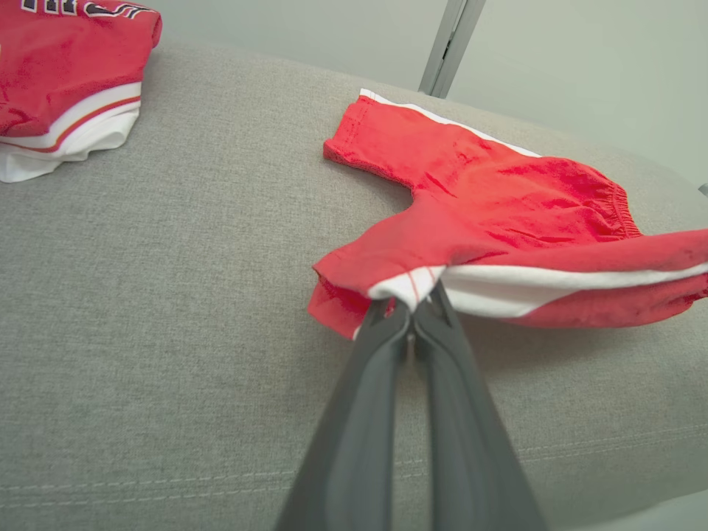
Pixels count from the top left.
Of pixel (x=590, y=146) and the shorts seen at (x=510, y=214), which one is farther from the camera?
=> pixel (x=590, y=146)
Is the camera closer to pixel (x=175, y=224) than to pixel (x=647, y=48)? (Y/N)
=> Y.
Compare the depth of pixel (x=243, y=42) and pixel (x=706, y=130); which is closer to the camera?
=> pixel (x=243, y=42)
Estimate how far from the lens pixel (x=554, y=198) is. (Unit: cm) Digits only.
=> 32.9
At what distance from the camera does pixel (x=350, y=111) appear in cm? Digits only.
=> 35.6
